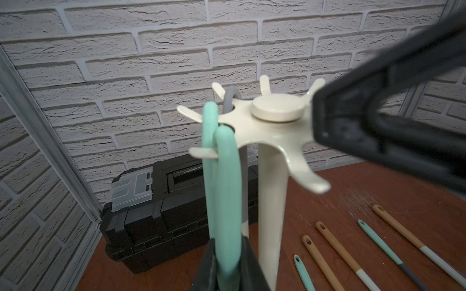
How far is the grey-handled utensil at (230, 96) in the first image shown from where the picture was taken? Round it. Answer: The grey-handled utensil at (230, 96) in the first image shown sits 13 centimetres from the camera.
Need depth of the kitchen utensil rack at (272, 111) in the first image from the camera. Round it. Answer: The camera is separated from the kitchen utensil rack at (272, 111) in the first image by 11 centimetres.
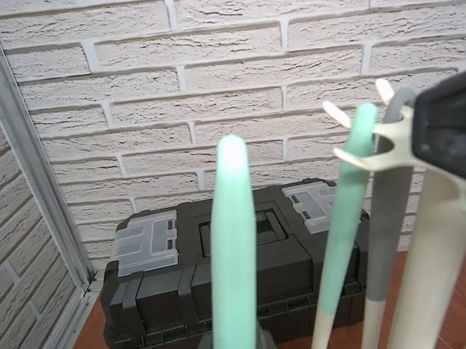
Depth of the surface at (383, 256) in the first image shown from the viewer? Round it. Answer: The surface at (383, 256) in the first image shown has a depth from the camera of 39 centimetres.
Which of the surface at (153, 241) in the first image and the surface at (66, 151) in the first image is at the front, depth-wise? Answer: Depth-wise, of the surface at (153, 241) in the first image and the surface at (66, 151) in the first image, the nearer is the surface at (153, 241) in the first image.
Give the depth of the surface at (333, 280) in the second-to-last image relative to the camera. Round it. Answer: The distance from the camera to the surface at (333, 280) in the second-to-last image is 35 centimetres.
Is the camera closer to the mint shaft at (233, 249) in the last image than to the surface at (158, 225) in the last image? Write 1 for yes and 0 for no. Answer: 1
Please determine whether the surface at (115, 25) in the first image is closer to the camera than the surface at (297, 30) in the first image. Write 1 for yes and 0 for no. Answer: 1
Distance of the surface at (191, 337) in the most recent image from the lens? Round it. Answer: The distance from the camera to the surface at (191, 337) in the most recent image is 39 centimetres.
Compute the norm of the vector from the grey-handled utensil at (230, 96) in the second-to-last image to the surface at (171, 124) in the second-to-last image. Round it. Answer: Between the grey-handled utensil at (230, 96) in the second-to-last image and the surface at (171, 124) in the second-to-last image, the distance is 42 centimetres.
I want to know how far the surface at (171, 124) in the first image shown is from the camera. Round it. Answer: In camera coordinates, the surface at (171, 124) in the first image shown has a depth of 51 centimetres.
